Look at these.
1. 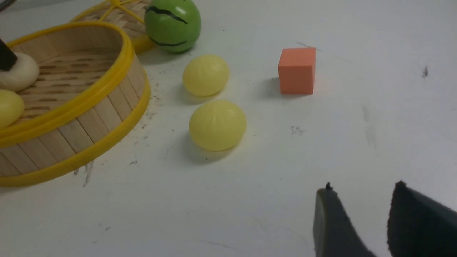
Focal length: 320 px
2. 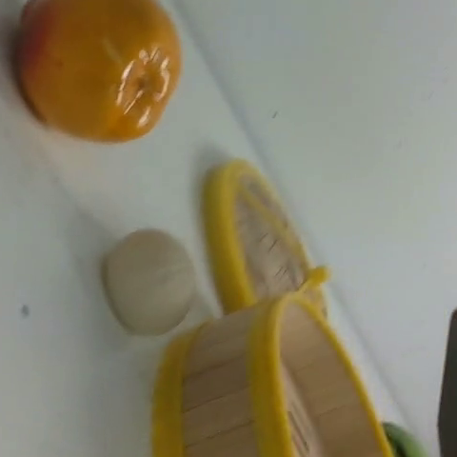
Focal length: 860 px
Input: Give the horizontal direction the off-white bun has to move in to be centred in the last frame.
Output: right
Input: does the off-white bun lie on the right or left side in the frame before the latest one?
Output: left
